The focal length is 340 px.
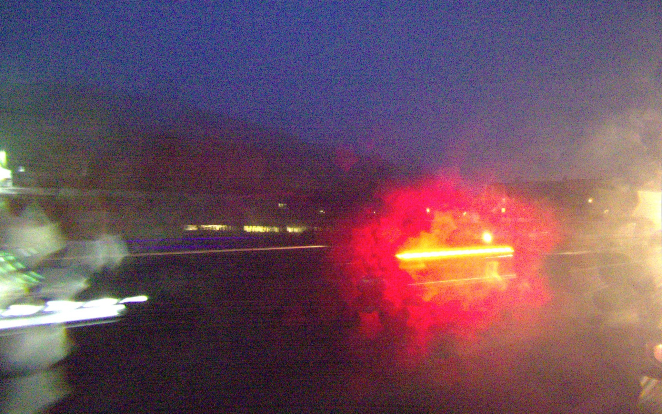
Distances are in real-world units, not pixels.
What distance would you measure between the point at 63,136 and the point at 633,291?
1446 inches

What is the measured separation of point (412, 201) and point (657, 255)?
46.8 ft

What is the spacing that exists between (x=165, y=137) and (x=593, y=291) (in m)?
23.1

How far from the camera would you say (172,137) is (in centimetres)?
2158

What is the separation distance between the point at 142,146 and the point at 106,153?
1176 centimetres

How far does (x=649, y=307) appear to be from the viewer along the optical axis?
5.52m

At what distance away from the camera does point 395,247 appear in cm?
304

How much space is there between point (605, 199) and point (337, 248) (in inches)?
1667

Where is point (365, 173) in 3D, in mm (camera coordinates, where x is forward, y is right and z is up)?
(29489, 2826, 2998)

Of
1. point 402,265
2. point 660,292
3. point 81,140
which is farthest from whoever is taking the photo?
point 81,140

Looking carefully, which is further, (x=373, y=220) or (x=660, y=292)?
(x=660, y=292)

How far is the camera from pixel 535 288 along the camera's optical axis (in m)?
4.51

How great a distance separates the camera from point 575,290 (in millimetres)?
6480

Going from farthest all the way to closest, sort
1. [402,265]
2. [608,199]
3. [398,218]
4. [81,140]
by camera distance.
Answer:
1. [608,199]
2. [81,140]
3. [398,218]
4. [402,265]

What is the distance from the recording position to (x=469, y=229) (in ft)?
11.9

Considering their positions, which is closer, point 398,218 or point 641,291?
point 398,218

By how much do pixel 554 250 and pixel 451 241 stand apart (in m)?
11.1

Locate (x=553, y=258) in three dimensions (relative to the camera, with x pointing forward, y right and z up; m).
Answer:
(10.72, 6.95, -1.50)

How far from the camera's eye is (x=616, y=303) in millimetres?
5670

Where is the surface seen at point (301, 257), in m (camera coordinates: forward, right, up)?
(2.49, -0.23, -0.34)

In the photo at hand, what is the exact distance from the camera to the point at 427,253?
3166mm

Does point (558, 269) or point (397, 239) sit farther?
point (558, 269)

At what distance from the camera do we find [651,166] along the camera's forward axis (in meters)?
31.7
